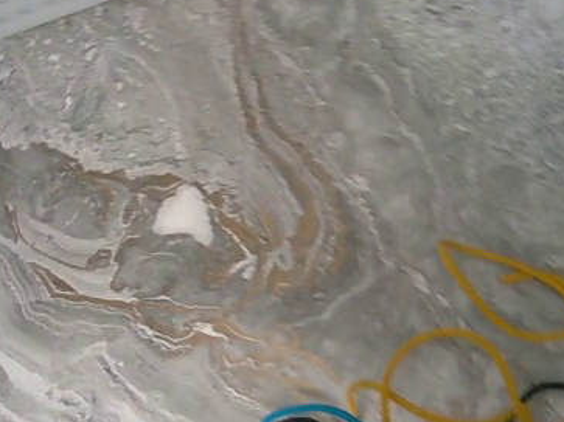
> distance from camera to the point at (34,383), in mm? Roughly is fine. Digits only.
203
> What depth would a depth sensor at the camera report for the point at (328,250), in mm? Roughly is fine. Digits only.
178
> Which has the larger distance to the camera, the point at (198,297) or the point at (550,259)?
point at (198,297)
